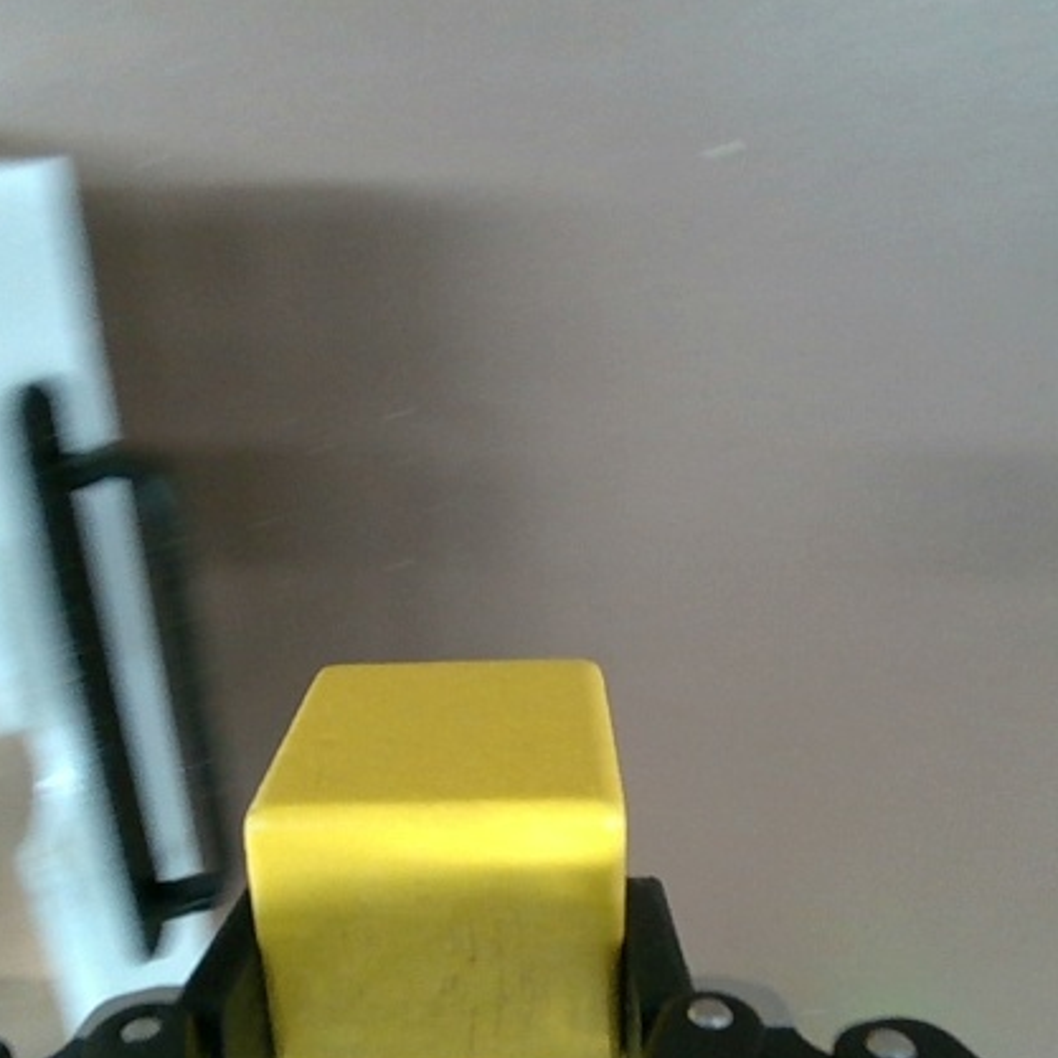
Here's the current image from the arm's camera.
In image terms, the vertical direction the block at <435, 823> must move to reach the black handle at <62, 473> is up.
In the image, the block at <435, 823> is, relative to the black handle, on the right.
the depth move for the black handle to reach the block at <435, 823>, relative to the camera, is closer
